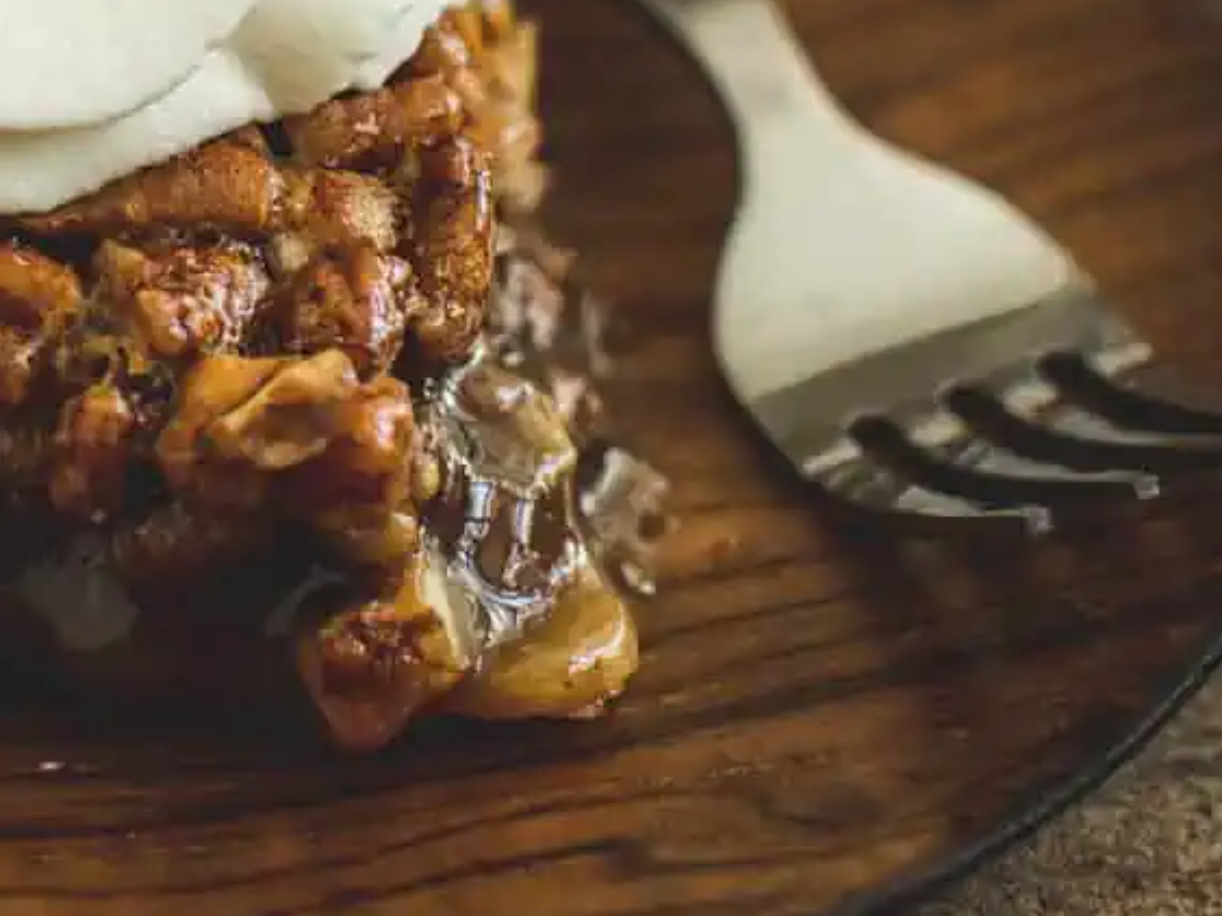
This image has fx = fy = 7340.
depth of the chopped pecan piece at (179, 198) Answer: 401 millimetres.
